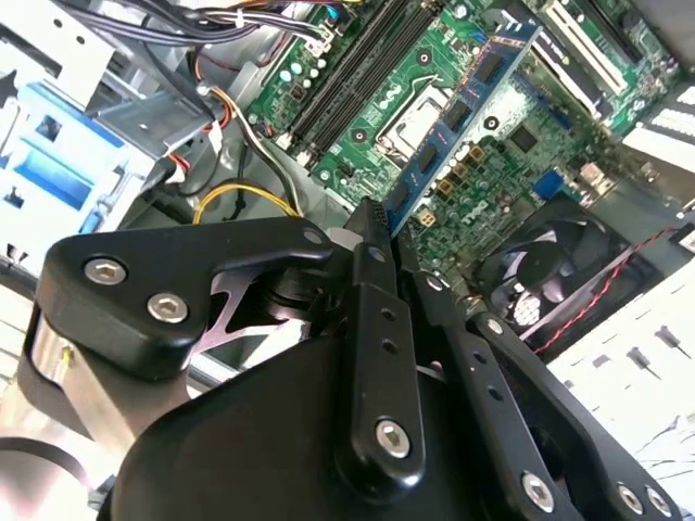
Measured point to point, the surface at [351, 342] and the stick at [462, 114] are 0.100 metres apart.
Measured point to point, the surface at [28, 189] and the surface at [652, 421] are 0.653 metres apart.
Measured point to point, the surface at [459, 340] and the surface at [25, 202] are 0.218 metres apart.
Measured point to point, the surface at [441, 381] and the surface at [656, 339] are 0.476 metres apart.
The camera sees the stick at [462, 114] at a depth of 0.149 metres.
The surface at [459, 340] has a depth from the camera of 0.098 metres.
